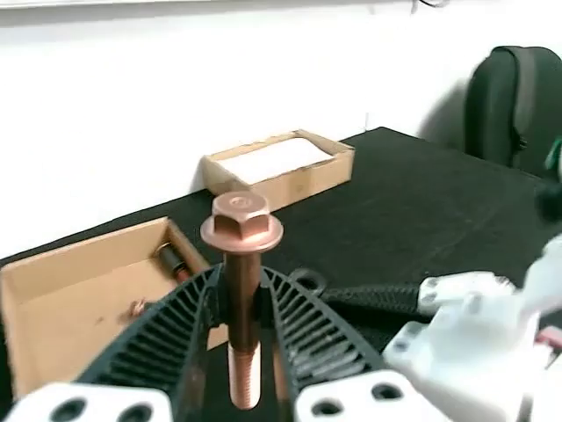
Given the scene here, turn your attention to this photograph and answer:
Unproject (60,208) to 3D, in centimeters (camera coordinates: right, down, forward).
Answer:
(-25.0, -0.5, 45.4)

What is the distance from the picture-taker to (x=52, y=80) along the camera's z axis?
1.313 feet

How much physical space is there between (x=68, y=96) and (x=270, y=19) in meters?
0.284

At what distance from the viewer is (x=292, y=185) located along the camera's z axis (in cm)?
52.4

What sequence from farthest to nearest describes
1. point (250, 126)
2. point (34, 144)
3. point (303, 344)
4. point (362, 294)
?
point (250, 126) > point (34, 144) > point (362, 294) > point (303, 344)

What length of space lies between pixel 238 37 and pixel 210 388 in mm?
425

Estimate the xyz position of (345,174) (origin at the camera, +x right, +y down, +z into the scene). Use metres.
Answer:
(0.097, -0.057, 0.585)

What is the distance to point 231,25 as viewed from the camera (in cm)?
51.2

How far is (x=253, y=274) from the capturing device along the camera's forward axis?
112mm

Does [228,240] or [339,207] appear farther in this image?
[339,207]

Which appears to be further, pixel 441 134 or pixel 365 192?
pixel 441 134

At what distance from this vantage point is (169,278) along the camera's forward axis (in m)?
0.422

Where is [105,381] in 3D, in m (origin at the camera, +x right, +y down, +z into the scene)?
(-0.036, 0.035, 0.082)

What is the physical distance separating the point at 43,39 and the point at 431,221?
460 millimetres

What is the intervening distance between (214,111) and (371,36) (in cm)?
32.8

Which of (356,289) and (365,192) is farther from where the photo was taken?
(365,192)

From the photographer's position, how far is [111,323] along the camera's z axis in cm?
37.3

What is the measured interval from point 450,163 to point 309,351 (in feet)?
1.970

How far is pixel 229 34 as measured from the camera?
20.28 inches

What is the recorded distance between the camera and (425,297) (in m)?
0.173

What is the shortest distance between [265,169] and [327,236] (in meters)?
0.149

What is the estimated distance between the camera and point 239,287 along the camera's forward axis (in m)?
0.114

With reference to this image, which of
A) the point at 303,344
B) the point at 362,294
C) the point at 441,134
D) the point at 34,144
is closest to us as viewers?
the point at 303,344
